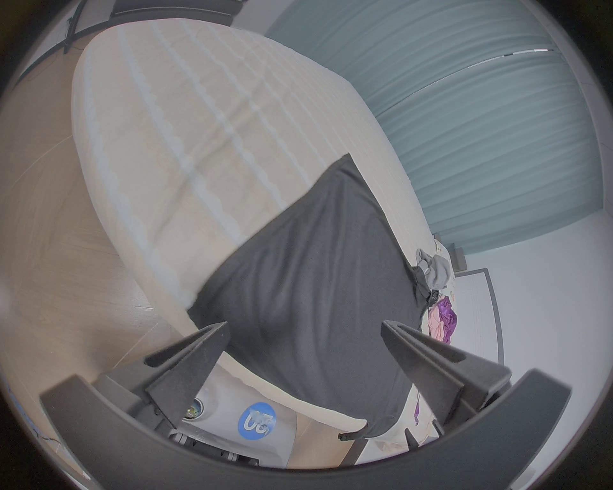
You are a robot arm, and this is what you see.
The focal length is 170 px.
Estimate the distance between the camera and the spot at pixel (417, 305). Roughly is fine. Answer in a sentence. The spot at pixel (417, 305) lies at roughly 49 cm from the camera.
Estimate the distance between the camera and the spot at pixel (412, 179). Roughly is fine. Answer in a sentence. The spot at pixel (412, 179) lies at roughly 135 cm from the camera.
Estimate the distance between the camera and the spot at pixel (340, 292). Roughly is fine. Answer in a sentence. The spot at pixel (340, 292) lies at roughly 25 cm from the camera.
Estimate the distance between the camera and the spot at pixel (328, 191). Roughly is fine. Answer in a sentence. The spot at pixel (328, 191) lies at roughly 28 cm from the camera.
Estimate the distance between the camera and the spot at pixel (326, 189). Roughly is fine. Answer in a sentence. The spot at pixel (326, 189) lies at roughly 28 cm from the camera.
Estimate the distance between the camera and the spot at pixel (311, 121). Roughly is fine. Answer in a sentence. The spot at pixel (311, 121) lies at roughly 32 cm from the camera.
Less than 50 cm between the lens and the spot at pixel (432, 182)? No
